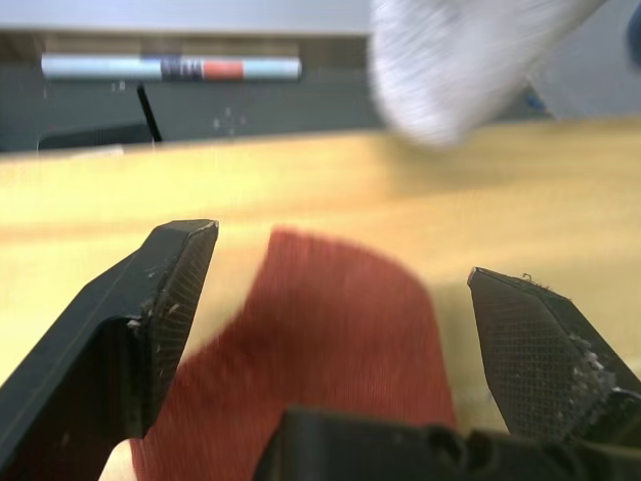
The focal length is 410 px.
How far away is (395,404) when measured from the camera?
0.112m

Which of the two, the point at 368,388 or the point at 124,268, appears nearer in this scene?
the point at 124,268

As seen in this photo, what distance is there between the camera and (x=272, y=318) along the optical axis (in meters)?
0.123

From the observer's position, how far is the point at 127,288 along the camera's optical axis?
0.215 feet

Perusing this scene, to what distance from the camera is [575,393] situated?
2.56 inches

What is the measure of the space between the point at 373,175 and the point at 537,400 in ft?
0.360

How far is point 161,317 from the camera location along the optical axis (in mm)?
65

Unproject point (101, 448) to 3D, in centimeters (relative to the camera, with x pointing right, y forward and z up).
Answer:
(-3.4, 6.2, -3.3)

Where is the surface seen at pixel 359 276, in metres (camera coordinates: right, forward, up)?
(0.013, 0.133, -0.012)

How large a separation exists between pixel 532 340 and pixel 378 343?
0.167 feet

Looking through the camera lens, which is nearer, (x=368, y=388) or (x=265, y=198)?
(x=368, y=388)

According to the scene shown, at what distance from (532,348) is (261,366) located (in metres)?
0.069

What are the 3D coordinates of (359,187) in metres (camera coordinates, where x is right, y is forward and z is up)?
(0.016, 0.162, 0.021)

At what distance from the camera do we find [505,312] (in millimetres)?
88

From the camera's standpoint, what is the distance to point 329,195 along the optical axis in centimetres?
15.9

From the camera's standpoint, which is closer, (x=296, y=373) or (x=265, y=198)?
(x=296, y=373)

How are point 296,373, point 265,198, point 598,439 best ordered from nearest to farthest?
point 598,439
point 296,373
point 265,198

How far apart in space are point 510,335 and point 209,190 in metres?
0.119

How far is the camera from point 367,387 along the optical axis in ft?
0.376

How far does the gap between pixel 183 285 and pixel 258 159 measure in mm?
102

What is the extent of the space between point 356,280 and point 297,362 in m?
0.033

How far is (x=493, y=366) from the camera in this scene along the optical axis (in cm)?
9.1

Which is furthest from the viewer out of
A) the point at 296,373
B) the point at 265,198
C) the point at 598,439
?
the point at 265,198
